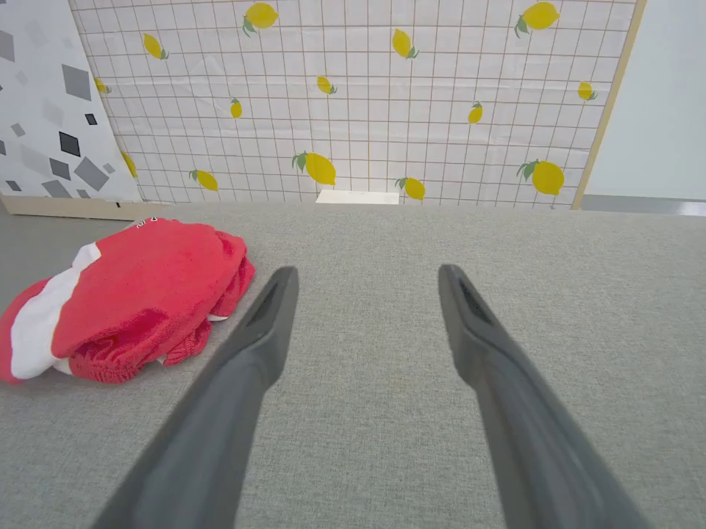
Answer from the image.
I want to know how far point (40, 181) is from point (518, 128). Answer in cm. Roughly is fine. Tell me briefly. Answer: Straight-line distance, point (40, 181) to point (518, 128): 141 cm.
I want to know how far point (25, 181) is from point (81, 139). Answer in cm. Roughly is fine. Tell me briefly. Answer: Straight-line distance, point (25, 181) to point (81, 139): 32 cm.
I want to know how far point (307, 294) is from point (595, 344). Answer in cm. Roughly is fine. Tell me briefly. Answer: Straight-line distance, point (307, 294) to point (595, 344): 23 cm.
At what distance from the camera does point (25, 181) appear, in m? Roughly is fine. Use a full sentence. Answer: The camera is separated from point (25, 181) by 1.11 m.
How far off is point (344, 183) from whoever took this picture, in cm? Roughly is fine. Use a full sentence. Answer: From where the picture was taken, point (344, 183) is about 98 cm away.
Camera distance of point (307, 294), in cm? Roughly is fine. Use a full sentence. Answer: In camera coordinates, point (307, 294) has a depth of 32 cm.
